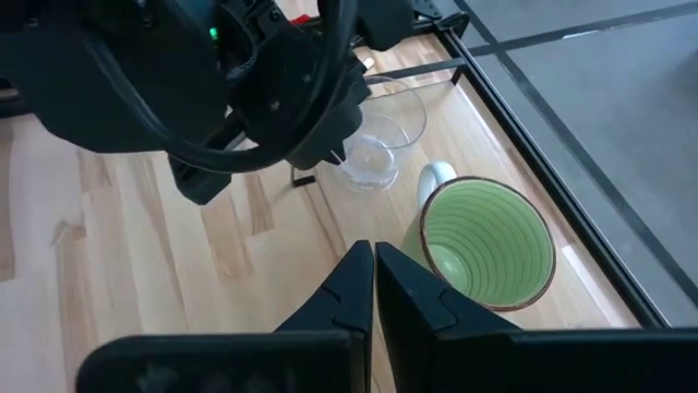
> Is it the case that the spot at [628, 49] is closer to the camera than the spot at [100, 235]? (Y/N)
N.
> What's the distance from my viewpoint to the spot at [673, 39], in metres? Leave out the unit.
2.48
> Tell me how far it is between the spot at [613, 16] and the spot at [618, 273]. I need it in metres. Leave out the unit.
2.90
> Could you estimate how far the spot at [613, 16] is from the camera, in metres? Leave out the unit.
2.52
> For the log: distance between the spot at [628, 49] and the spot at [100, 235], in metres? Leave out the unit.
3.12
> I need to know which of the spot at [618, 273] and the spot at [486, 57] is farther from the camera.
spot at [486, 57]
> how far the spot at [276, 58] from the spot at [486, 57]
I need it in metres. Leave out the unit.
2.29
